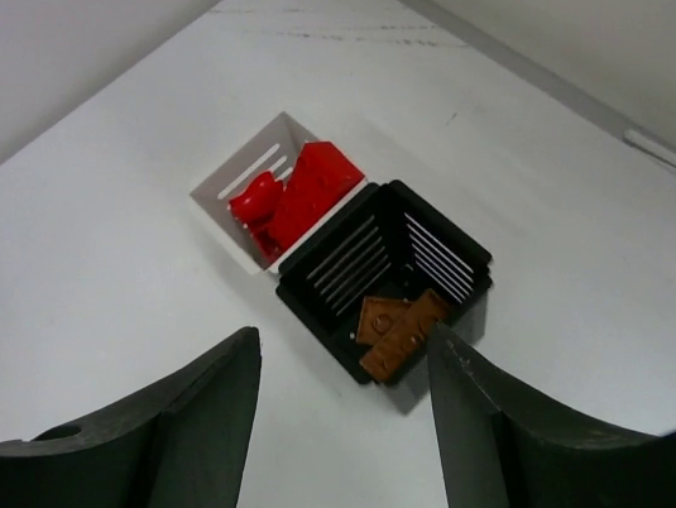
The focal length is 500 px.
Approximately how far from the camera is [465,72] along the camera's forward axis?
417 mm

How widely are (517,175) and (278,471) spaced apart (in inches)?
10.45

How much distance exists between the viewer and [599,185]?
347 mm

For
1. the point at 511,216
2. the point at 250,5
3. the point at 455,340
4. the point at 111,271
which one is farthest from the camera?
the point at 250,5

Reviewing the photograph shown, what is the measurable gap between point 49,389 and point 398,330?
268mm

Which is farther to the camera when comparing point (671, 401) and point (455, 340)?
point (671, 401)

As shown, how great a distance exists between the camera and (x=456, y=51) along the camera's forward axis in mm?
430

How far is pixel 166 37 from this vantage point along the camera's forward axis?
0.54m

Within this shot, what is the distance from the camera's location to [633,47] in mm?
339

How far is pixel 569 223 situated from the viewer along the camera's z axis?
0.34 meters

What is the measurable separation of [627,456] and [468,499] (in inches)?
2.29

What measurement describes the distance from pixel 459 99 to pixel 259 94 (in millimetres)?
179

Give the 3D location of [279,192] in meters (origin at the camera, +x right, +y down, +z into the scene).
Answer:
(-0.036, -0.038, 0.319)

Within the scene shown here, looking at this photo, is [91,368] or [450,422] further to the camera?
[91,368]

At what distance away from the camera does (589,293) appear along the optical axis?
315 mm

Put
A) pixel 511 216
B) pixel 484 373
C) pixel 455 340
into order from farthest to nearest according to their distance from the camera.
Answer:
pixel 511 216, pixel 455 340, pixel 484 373

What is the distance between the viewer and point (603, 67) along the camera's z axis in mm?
372

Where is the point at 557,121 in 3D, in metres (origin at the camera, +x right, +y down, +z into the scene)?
(0.169, -0.101, 0.377)

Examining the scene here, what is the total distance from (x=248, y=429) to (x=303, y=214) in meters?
0.16

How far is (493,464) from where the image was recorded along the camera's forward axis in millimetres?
73

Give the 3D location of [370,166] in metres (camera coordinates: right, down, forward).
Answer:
(0.026, -0.069, 0.399)

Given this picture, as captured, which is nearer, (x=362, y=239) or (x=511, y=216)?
(x=362, y=239)

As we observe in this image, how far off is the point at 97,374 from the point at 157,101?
10.28 inches
